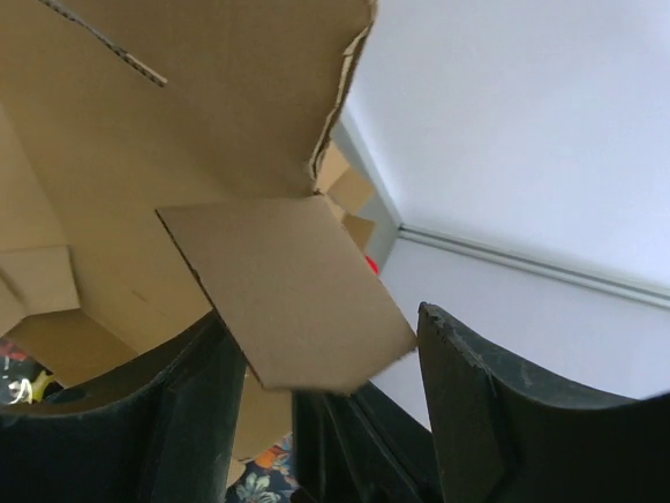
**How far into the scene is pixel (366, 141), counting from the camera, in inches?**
31.6 inches

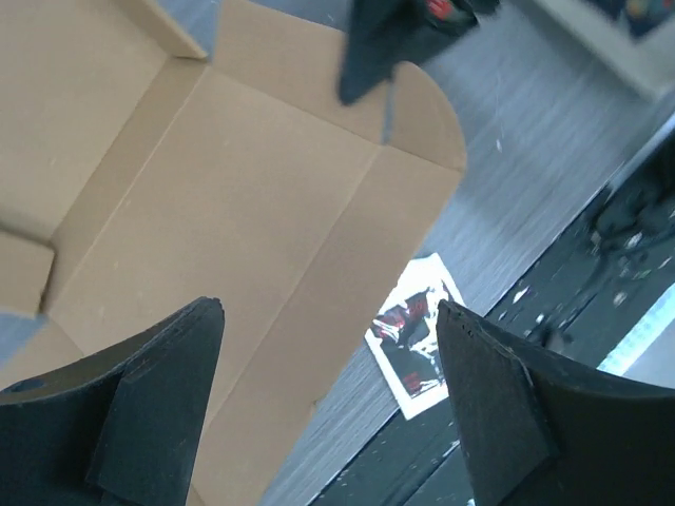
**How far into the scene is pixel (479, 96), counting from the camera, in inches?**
14.7 inches

